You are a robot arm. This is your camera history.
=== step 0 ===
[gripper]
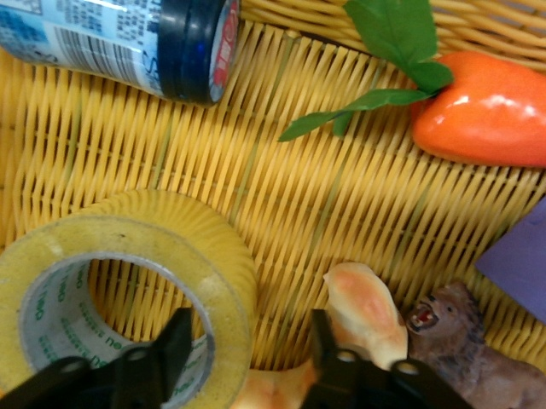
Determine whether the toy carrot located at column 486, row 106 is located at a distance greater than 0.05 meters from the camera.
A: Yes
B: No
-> A
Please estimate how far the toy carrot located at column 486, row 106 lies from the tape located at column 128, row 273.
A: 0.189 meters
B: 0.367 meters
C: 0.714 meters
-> A
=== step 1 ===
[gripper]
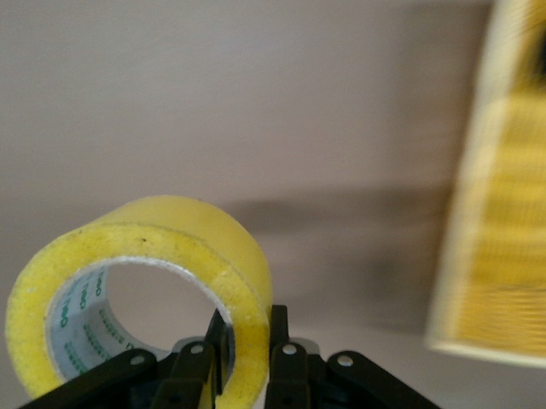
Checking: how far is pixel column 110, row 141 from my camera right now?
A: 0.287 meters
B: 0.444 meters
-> A
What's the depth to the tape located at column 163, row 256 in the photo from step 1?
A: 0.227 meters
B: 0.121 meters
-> B
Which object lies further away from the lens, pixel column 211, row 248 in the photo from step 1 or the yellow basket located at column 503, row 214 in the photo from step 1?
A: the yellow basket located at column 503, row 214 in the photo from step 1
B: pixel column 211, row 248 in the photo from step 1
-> A
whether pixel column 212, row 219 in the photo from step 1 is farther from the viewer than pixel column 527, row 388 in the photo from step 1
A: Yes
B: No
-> B
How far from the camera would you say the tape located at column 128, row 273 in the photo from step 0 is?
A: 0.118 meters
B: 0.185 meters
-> B
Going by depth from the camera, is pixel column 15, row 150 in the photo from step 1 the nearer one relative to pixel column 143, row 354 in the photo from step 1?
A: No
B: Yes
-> A
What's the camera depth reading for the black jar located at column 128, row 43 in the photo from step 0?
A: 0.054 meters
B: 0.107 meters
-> B
